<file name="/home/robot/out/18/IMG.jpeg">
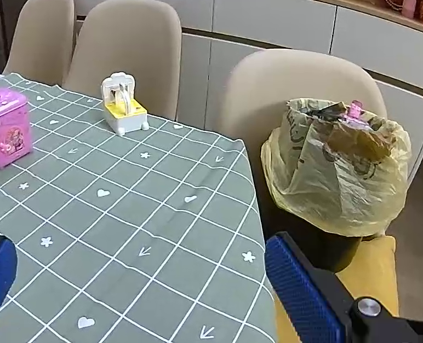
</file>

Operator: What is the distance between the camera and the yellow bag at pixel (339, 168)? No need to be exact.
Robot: 46 centimetres.
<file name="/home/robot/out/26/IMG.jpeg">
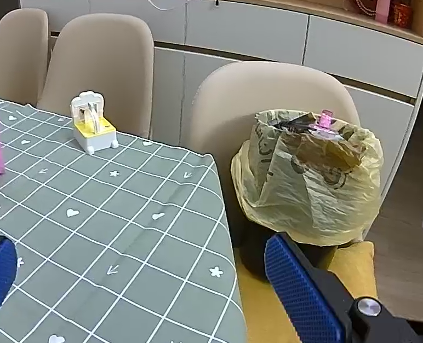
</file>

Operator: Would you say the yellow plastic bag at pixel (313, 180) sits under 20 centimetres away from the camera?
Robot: Nope.
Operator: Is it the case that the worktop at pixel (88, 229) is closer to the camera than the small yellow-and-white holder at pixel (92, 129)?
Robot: Yep.
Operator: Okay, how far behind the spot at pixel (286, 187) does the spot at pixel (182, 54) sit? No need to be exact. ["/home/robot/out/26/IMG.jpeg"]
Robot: 68 centimetres.
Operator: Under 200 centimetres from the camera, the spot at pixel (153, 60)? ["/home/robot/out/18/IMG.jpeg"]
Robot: Yep.
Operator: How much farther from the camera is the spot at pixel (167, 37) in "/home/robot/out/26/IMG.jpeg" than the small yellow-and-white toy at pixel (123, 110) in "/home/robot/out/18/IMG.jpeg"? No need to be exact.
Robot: 62 centimetres.
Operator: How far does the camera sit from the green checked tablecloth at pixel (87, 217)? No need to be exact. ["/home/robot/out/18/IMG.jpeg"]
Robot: 37 centimetres.
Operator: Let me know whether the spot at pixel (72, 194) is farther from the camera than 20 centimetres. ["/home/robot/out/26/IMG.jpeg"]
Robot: Yep.
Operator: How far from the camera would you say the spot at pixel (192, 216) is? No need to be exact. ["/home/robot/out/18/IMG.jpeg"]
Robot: 39 centimetres.
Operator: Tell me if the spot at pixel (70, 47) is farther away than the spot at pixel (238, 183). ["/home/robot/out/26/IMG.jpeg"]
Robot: Yep.
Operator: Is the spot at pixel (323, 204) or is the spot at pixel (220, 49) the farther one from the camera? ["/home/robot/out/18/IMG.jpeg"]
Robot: The spot at pixel (220, 49).
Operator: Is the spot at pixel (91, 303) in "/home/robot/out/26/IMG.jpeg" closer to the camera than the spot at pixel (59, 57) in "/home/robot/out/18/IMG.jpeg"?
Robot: Yep.
